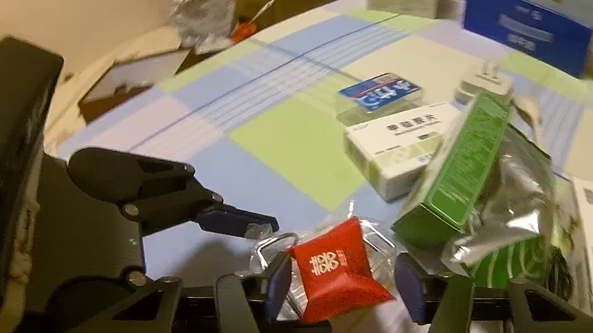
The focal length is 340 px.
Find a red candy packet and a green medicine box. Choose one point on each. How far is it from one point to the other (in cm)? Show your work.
Red candy packet: pixel (339, 273), depth ≈ 13.2 cm
Green medicine box: pixel (459, 175), depth ≈ 19.1 cm
Offset across the image ≈ 8.2 cm
Depth offset = 19.1 - 13.2 = 5.9 cm
Straight-line distance = √(offset across the image² + depth offset²) = √(8.2² + 5.9²) = 10.1 cm
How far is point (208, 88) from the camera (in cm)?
39.1
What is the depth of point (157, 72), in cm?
84.5
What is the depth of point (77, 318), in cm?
8.0
